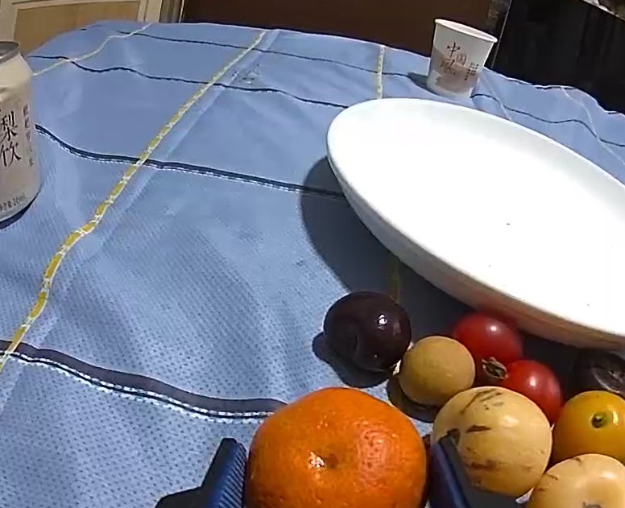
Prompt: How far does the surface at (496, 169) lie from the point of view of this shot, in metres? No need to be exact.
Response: 0.36

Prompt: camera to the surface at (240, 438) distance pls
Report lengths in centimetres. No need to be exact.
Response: 16

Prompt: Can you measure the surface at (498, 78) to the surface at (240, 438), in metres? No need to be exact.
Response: 0.68

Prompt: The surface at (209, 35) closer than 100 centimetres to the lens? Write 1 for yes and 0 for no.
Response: 1

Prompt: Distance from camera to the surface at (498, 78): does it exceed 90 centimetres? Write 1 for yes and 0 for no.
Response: 0

